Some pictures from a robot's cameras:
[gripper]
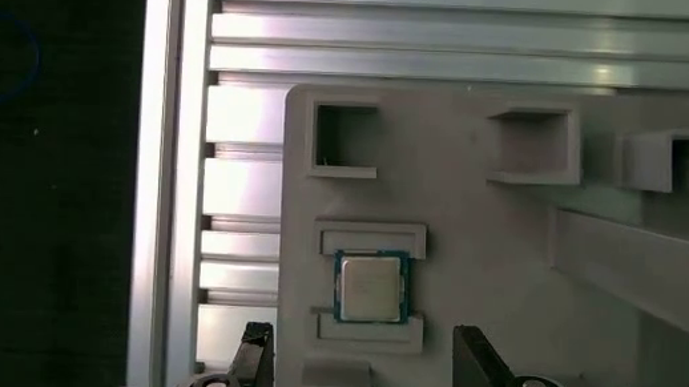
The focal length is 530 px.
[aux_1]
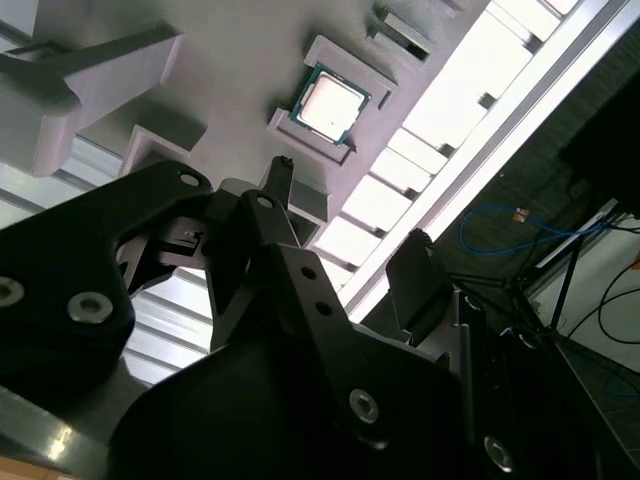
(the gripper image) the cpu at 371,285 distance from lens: 26 centimetres
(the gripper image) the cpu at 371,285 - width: 4 centimetres
